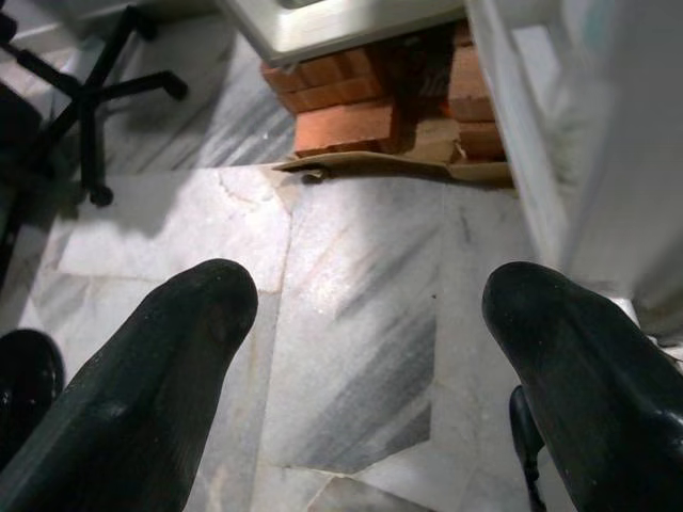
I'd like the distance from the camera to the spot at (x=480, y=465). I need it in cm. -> Around 65.1 centimetres.
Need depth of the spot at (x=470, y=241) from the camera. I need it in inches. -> 29.9 inches or so.
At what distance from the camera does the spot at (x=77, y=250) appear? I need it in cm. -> I'd say 116.3 centimetres.
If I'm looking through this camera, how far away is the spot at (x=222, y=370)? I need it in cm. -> Depth: 9.2 centimetres.
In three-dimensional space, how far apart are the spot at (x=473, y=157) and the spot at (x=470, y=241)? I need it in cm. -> Approximately 14.7 centimetres.
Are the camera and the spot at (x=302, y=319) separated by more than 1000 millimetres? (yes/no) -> no
